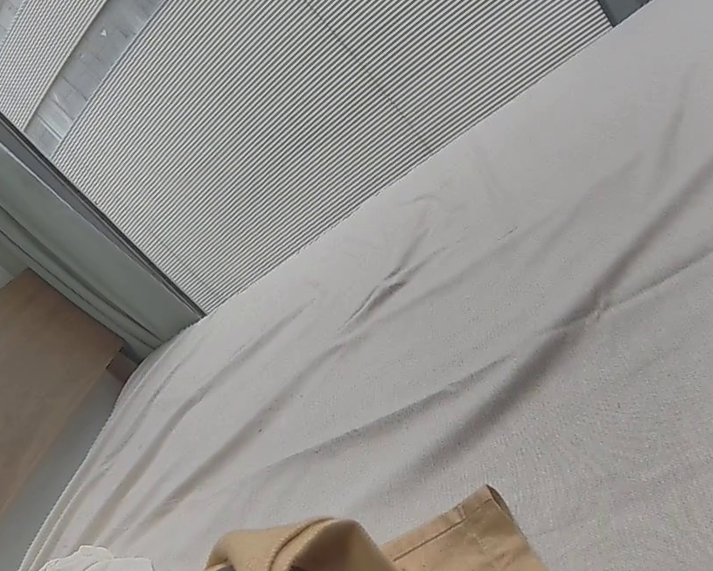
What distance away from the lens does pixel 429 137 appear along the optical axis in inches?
41.45

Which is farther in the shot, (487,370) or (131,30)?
(131,30)

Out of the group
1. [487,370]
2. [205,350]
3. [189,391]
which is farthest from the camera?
[205,350]

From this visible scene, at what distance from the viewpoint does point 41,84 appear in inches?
39.53

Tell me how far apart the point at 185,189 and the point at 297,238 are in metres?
0.33

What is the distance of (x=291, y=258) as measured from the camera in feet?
3.41

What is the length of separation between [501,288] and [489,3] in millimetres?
802

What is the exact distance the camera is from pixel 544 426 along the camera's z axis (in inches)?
11.43

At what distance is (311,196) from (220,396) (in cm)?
60.6

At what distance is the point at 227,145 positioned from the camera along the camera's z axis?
1.08 metres

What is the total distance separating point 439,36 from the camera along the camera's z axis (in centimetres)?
95.7

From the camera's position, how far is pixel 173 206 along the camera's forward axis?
1.16 m

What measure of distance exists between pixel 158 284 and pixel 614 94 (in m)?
1.13

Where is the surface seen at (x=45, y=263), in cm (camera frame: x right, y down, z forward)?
(-87.5, -8.1, 109.4)

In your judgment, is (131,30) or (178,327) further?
(178,327)

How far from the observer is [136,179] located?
112.9 cm

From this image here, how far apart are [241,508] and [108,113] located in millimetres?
1075

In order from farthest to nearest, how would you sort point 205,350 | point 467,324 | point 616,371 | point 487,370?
1. point 205,350
2. point 467,324
3. point 487,370
4. point 616,371

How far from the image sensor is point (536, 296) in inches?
15.42

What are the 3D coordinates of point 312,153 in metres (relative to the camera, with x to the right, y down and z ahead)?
(-0.099, -0.319, 1.085)

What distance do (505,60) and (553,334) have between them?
0.85 m

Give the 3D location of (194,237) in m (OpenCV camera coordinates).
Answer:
(-0.441, -0.138, 1.196)

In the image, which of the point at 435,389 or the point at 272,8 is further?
the point at 272,8
